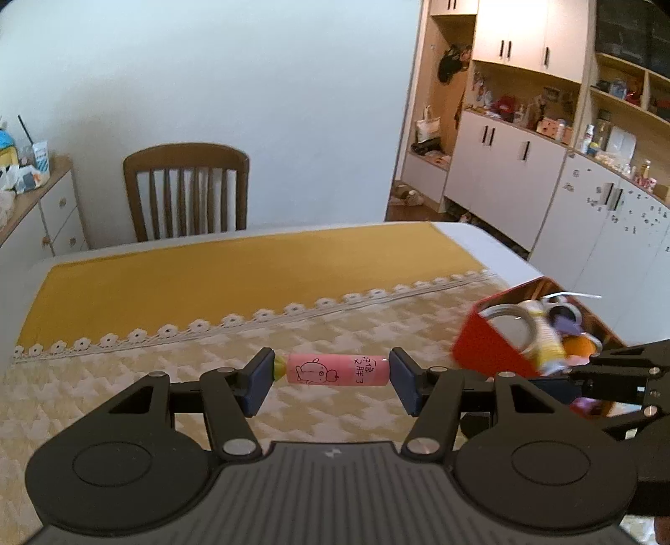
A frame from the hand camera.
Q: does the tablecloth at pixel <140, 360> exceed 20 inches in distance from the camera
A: No
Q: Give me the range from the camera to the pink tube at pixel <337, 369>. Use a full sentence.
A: From where the picture was taken, the pink tube at pixel <337, 369> is about 5.8 inches away.
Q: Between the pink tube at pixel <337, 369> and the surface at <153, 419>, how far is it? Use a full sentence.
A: A straight line from the surface at <153, 419> to the pink tube at pixel <337, 369> would be 3.8 inches long.
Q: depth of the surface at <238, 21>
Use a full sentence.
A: In this image, the depth of the surface at <238, 21> is roughly 28.1 inches.
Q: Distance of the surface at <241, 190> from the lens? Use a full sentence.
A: The z-distance from the camera to the surface at <241, 190> is 35.3 inches.
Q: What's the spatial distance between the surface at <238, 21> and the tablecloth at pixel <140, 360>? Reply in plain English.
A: Straight-line distance, the surface at <238, 21> to the tablecloth at pixel <140, 360>: 40.3 inches.
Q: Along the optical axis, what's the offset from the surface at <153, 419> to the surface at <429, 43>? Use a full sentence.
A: The additional distance from the camera to the surface at <429, 43>, beyond the surface at <153, 419>, is 85.8 inches.
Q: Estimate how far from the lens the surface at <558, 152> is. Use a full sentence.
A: The camera sees the surface at <558, 152> at a depth of 59.2 inches.
